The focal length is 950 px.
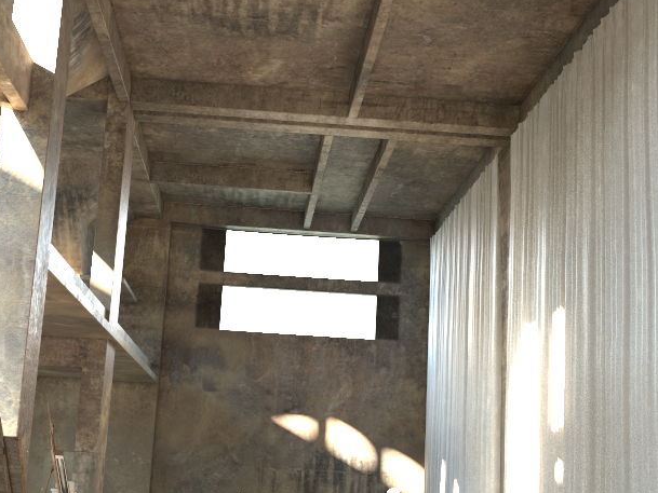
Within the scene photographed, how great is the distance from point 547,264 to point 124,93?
8984mm

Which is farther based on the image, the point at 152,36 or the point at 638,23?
the point at 152,36

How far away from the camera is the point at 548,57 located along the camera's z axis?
18176 mm

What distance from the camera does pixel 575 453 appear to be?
14595 millimetres

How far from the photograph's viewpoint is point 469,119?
2023cm

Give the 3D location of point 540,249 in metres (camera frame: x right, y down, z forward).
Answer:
(3.84, 0.07, 17.49)

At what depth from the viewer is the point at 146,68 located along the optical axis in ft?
63.6

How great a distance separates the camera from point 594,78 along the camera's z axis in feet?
50.7

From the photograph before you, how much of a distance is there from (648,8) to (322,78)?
746cm

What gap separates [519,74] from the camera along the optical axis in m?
19.0

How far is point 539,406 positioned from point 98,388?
8.34 metres

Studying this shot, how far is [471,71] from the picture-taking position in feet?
62.0

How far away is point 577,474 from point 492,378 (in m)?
5.69

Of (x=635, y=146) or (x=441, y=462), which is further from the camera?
(x=441, y=462)

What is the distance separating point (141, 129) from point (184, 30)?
538 centimetres

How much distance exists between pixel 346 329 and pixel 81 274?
107 feet

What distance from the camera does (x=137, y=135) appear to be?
22.1 metres

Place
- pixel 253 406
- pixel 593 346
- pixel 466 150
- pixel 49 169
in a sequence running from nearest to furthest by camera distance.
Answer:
pixel 49 169 < pixel 593 346 < pixel 466 150 < pixel 253 406

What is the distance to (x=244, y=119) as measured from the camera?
20.5 m

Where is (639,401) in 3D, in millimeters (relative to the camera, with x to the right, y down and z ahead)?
(4059, 2046, 12512)

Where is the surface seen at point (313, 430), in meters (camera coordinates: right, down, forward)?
(-0.44, 5.46, 27.75)

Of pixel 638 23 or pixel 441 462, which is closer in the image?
pixel 638 23

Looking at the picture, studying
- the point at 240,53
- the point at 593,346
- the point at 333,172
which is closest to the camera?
the point at 593,346
